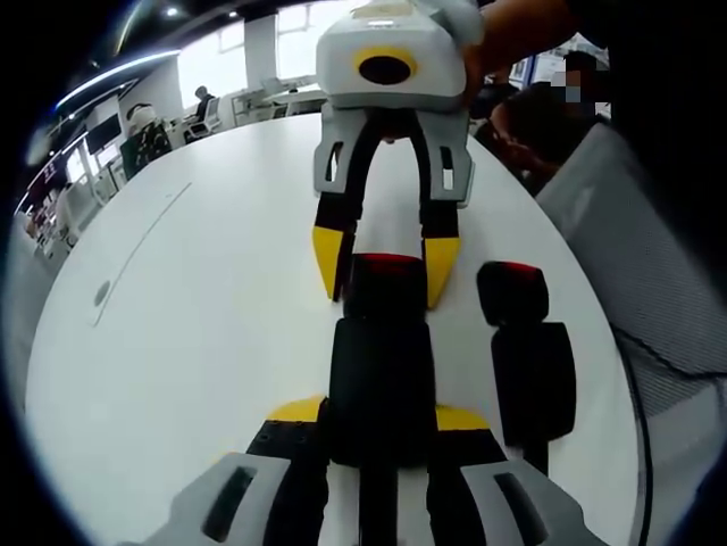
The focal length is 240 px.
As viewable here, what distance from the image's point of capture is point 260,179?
0.919ft

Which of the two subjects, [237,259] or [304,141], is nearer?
[237,259]

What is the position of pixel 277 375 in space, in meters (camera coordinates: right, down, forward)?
(-0.060, 0.051, 0.131)

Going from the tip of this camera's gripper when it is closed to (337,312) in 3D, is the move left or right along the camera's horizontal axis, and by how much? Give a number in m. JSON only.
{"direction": "left", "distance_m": 0.029}

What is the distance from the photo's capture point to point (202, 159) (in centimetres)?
37.3

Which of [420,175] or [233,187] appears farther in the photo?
[233,187]

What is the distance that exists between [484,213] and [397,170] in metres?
0.131

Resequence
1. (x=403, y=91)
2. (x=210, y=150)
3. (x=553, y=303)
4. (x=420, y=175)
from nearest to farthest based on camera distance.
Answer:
1. (x=403, y=91)
2. (x=420, y=175)
3. (x=553, y=303)
4. (x=210, y=150)

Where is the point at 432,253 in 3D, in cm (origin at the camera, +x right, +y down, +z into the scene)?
(3.4, -2.3, 14.0)

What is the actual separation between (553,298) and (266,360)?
0.236 meters

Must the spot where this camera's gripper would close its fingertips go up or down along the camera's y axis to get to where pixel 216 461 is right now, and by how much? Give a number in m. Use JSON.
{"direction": "down", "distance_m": 0.043}

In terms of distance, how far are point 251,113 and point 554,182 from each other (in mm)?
4475

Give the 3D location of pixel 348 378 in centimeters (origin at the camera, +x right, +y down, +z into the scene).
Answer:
(-1.3, 4.0, 10.5)

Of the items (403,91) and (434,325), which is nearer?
(403,91)

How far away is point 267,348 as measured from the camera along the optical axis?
0.141m

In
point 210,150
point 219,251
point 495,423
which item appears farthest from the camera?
point 210,150

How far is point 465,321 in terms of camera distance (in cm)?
15.9

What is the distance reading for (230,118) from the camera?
109.14 inches

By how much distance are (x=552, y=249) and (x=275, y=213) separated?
30.6 cm

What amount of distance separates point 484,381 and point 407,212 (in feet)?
0.566

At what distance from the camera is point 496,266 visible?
154 mm

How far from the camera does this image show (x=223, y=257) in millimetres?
189

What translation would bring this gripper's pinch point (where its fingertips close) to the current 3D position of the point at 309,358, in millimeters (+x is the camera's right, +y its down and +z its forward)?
(-44, -17, 24)

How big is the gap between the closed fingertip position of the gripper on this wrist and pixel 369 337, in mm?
37

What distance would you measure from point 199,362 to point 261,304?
65 mm

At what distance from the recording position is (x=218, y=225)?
218 millimetres

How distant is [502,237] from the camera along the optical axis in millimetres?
219
